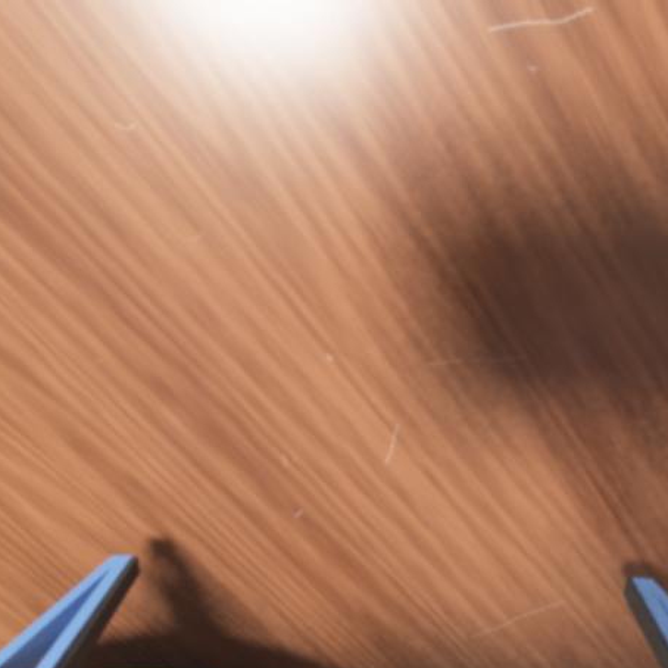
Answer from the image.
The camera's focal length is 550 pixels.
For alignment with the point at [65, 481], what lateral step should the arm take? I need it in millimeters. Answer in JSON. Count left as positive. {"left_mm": 70}
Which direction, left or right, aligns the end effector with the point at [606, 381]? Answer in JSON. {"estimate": "right"}
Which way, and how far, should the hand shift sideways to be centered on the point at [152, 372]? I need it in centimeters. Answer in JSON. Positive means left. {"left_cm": 4.5}
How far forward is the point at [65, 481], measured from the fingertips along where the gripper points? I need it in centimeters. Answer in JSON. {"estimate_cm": 1.0}
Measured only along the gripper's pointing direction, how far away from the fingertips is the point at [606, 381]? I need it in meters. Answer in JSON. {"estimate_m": 0.006}
